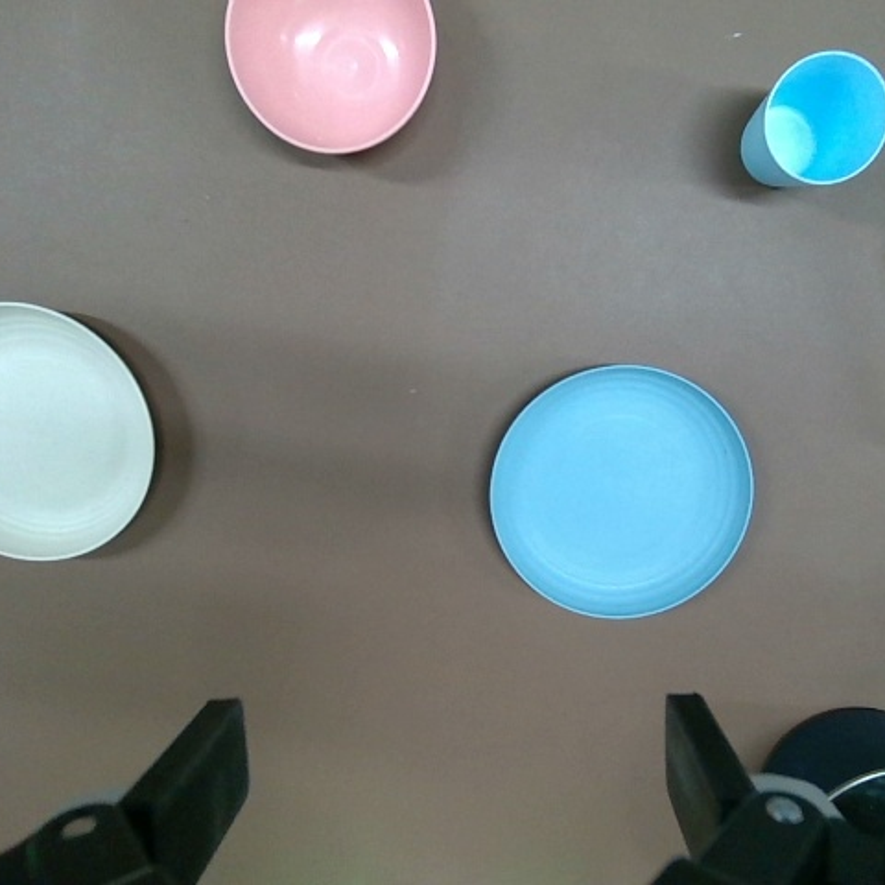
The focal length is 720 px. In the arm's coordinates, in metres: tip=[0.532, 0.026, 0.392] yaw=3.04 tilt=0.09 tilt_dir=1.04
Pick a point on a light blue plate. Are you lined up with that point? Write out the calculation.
Light blue plate: at (622, 491)
Going straight down, the gripper lands at: (505, 421)
Gap right in the picture: about 0.091 m
Gap up in the picture: about -0.056 m
Picture right, in the arm's axes = (cos(yaw), sin(yaw)) = (cos(3.04), sin(3.04)) = (-0.995, 0.101)
Picture up, in the arm's axes = (-sin(yaw), cos(yaw)) = (-0.101, -0.995)
Move = gap right * picture right + gap up * picture up = 0.091 * (-0.995, 0.101) + (-0.056) * (-0.101, -0.995) = (-0.085, 0.065) m
Goal = tip + move = (0.532, 0.026) + (-0.085, 0.065) = (0.447, 0.091) m
Distance to move = sqrt((-0.085)^2 + 0.065^2) = 0.107 m
Lined up (within 0.02 m)? 0.107 >= 0.02, so no
